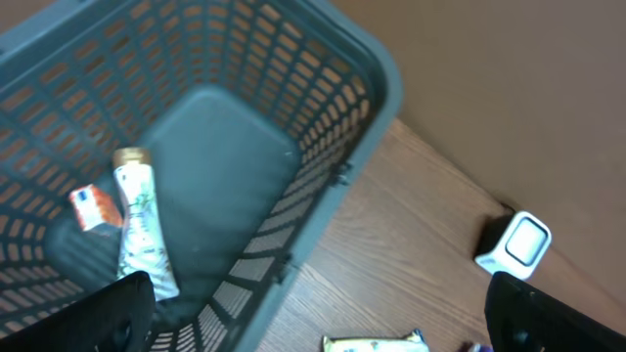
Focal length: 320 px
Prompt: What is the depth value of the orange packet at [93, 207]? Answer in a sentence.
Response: Looking through the camera, the orange packet at [93, 207] is about 382 millimeters away.

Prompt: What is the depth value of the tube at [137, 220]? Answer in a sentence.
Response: Looking through the camera, the tube at [137, 220] is about 418 millimeters away.

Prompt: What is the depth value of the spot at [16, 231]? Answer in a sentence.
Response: Looking through the camera, the spot at [16, 231] is about 357 millimeters away.

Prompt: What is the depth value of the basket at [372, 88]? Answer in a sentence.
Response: Looking through the camera, the basket at [372, 88] is about 369 millimeters away.

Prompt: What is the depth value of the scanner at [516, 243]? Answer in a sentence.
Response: Looking through the camera, the scanner at [516, 243] is about 608 millimeters away.

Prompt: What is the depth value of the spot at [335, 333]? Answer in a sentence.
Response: Looking through the camera, the spot at [335, 333] is about 524 millimeters away.

